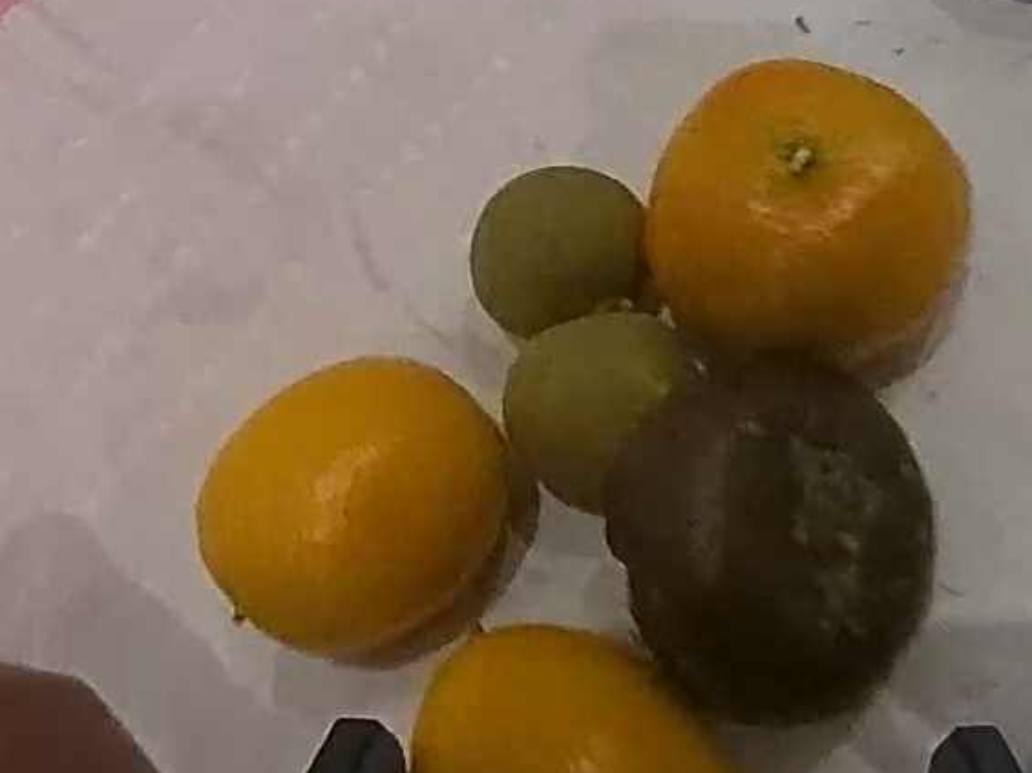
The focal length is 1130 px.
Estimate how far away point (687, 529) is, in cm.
12.0
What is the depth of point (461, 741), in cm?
11.7
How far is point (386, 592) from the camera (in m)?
0.14
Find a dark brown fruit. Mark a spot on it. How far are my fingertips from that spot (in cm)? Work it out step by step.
Where the fingertips would meet: at (659, 742), depth ≈ 13.1 cm
Dark brown fruit: at (764, 505), depth ≈ 11.9 cm
Forward = object depth − fingertip depth = 11.9 − 13.1 = -1.2 cm
Right of the fingertips ≈ 1.1 cm
Down from the fingertips ≈ -2.9 cm
Total distance = √(forward² + right² + down²) = √((-1.2)² + 1.1² + (-2.9)²) = 3.3 cm
